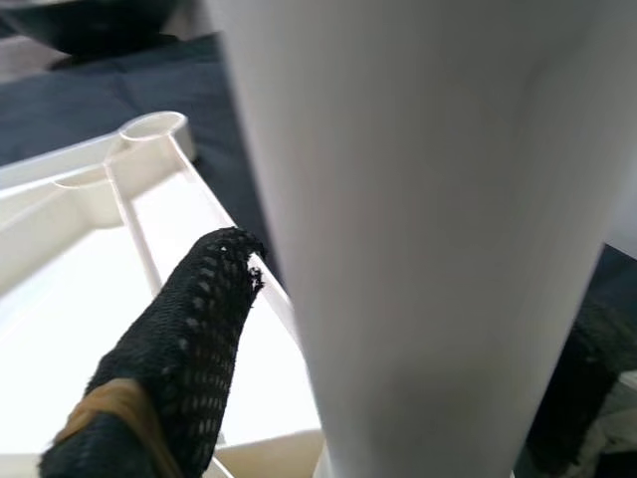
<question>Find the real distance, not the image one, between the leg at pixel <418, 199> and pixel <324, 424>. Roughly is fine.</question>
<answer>Close to 5cm.</answer>
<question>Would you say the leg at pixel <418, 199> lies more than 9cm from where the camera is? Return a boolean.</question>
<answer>False</answer>
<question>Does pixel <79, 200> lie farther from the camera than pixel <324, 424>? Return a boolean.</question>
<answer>True</answer>
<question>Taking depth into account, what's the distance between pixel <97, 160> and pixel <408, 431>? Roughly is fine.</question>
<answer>Around 33cm, point to point.</answer>
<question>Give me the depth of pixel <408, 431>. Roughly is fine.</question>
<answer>6cm, roughly.</answer>
